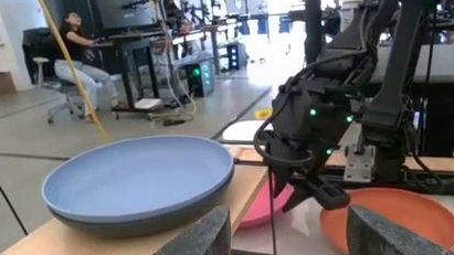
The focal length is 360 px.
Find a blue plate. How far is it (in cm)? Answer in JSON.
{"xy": [136, 179], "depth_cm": 43.1}
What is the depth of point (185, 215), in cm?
33.6
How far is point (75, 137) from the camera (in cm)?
359.7
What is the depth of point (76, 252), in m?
0.321
